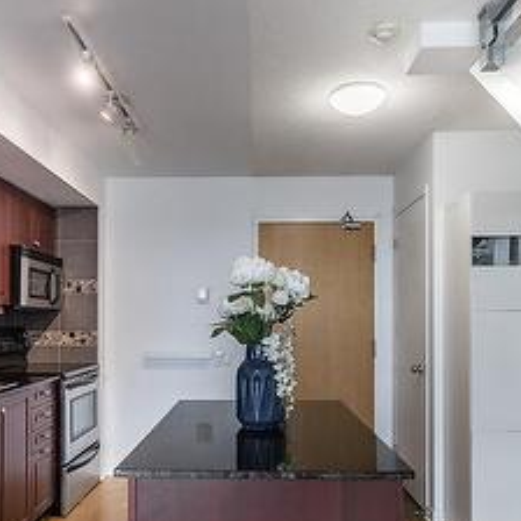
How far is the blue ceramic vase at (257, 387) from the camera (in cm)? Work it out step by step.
Edges: (256, 344), (262, 431)
Actual size: about 29.0 cm
Size in the image = sqrt((262 - 256)^2 + (431 - 344)^2) = 87 px
Focal length: about 620 px
Depth = focal length * actual size / size in the image = 620 * 29.0 / 87 = 206.7 cm
